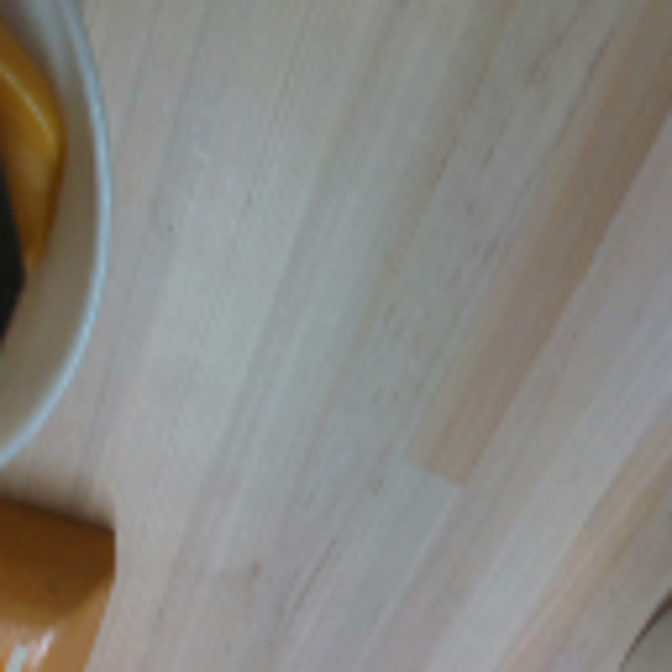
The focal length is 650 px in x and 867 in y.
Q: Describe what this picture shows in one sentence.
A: A pale wooden surface made of joined strips fills most of the view, with part of a whitish round dish holding something yellow-orange and something dark at the upper left, and a shiny orange object at the lower left.
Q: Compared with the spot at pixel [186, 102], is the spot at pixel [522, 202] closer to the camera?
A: No.
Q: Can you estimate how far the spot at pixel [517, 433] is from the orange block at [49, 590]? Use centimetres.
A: 17.0 centimeters.
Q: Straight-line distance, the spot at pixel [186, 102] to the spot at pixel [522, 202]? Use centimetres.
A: 10.7 centimeters.
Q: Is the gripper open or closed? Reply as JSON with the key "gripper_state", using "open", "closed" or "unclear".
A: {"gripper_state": "unclear"}
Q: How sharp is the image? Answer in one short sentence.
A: The image is rather blurry and low in detail.
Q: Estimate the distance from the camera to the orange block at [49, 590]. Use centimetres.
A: 20.4 centimeters.
